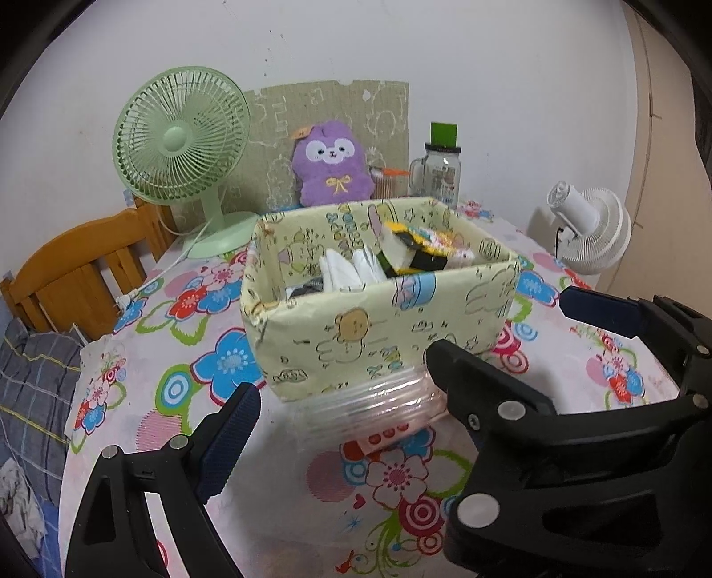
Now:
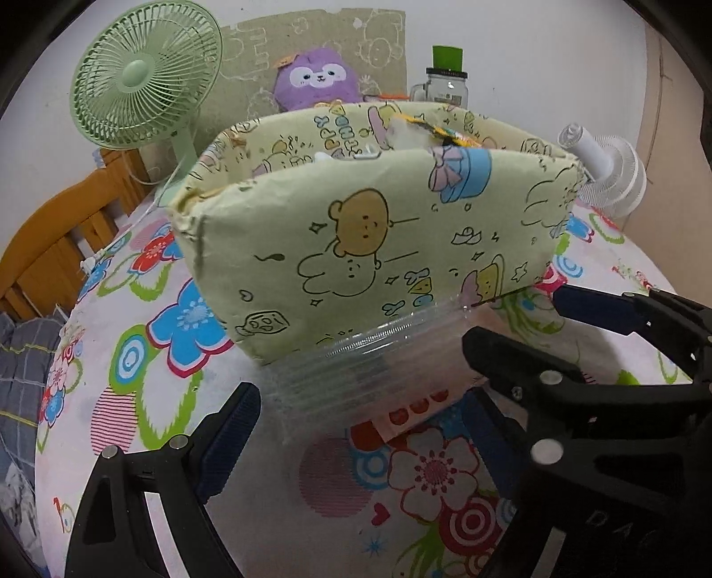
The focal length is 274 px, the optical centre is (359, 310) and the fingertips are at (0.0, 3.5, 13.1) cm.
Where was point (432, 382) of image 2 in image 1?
[398, 419]
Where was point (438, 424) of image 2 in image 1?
[401, 446]
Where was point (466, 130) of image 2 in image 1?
[444, 225]
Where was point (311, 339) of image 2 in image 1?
[320, 387]
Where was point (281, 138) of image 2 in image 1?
[301, 230]
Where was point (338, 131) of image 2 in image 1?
[344, 226]
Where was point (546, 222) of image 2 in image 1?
[488, 308]
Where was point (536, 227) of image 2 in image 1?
[479, 313]
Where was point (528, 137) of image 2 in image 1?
[486, 237]
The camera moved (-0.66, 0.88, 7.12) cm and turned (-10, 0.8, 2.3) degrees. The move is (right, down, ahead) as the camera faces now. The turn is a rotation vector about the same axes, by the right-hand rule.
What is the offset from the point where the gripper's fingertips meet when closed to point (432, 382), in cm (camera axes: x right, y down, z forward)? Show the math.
Same point in image 1: (398, 419)
Lens distortion: small
Without the rotation = (398, 419) rotated by (10, -0.8, -2.3) degrees = (395, 365)
Parallax in x = 395 − 432 = -37 px
Pixels from centre = 395 − 359 = 36 px
Depth = (focal length × move right − pixels from centre × move ahead) / parallax = (274 × (-0.66) − 36 × 7.12) / (-37) = (-180.84 − 256.32) / (-37) = -437.16 / (-37) = 11.8 cm
Right of the camera ≈ 3.3 cm
Down from the camera ≈ 3.3 cm
Offset = (right, down, depth) − fingertips = (3.3, 3.3, 11.8) − (0.0, 3.5, 13.1) = (3.3, -0.2, -1.3) cm
Between the fingers? maybe
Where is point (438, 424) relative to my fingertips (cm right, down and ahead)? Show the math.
Same point in image 1: (401, 446)
Lens distortion: noticeable, but triangulation still works here
Without the rotation = (401, 446) rotated by (10, -0.8, -2.3) degrees = (399, 389)
Parallax in x = 399 − 438 = -39 px
Pixels from centre = 399 − 359 = 40 px
Depth = (focal length × move right − pixels from centre × move ahead) / parallax = (274 × (-0.66) − 40 × 7.12) / (-39) = (-180.84 − 284.8) / (-39) = -465.64 / (-39) = 11.9 cm
Right of the camera ≈ 3.8 cm
Down from the camera ≈ 5.4 cm
Offset = (right, down, depth) − fingertips = (3.8, 5.4, 11.9) − (0.0, 3.5, 13.1) = (3.8, 1.9, -1.2) cm
Between the fingers? maybe
